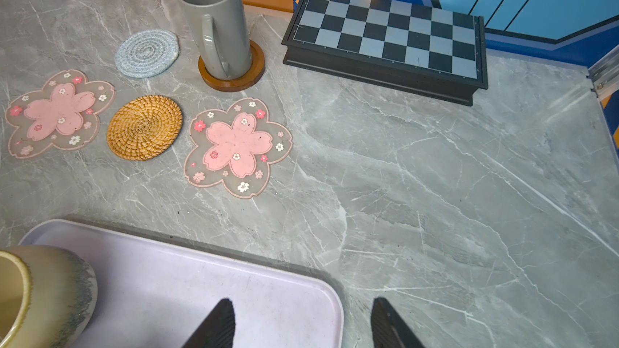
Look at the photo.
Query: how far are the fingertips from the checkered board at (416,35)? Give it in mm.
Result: About 443 millimetres from the checkered board at (416,35).
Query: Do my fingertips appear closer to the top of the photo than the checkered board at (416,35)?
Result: No.
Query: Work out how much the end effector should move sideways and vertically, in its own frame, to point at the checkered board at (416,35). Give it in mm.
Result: Go 182 millimetres right and 96 millimetres up.
